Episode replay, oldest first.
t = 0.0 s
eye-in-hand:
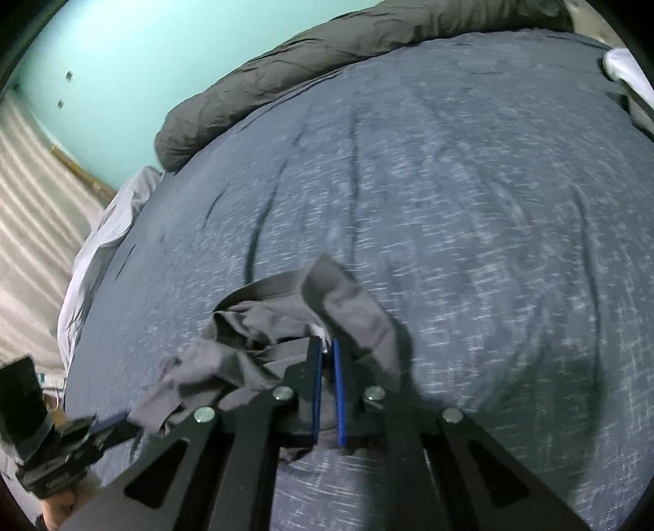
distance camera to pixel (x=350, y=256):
18.2 cm
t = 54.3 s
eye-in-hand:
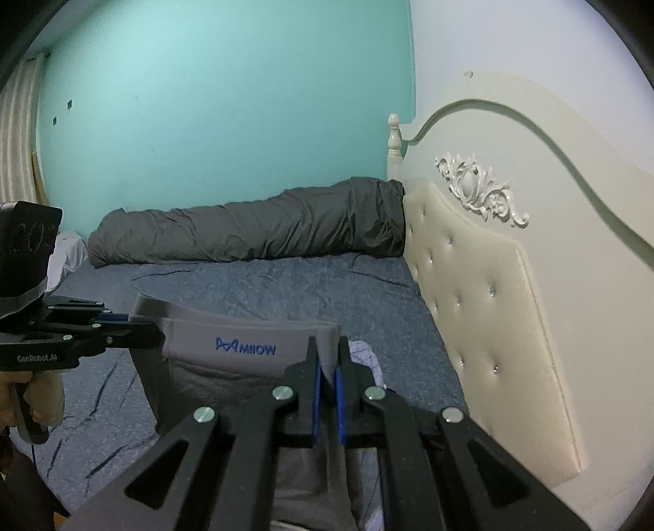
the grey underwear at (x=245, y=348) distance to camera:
13.7 cm
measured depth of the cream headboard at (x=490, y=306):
37.9 cm
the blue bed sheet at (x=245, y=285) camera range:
89.7 cm
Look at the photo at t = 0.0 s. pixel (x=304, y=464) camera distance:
11.3 cm
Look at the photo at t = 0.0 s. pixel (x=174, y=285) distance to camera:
30.9 cm
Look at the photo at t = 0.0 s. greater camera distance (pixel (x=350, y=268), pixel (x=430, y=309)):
pixel (x=350, y=268)
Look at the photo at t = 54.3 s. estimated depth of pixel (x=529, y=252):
28.4 cm
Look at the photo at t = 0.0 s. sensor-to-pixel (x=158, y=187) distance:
100.3 cm
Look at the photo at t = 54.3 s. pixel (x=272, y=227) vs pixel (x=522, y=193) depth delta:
71.0 cm
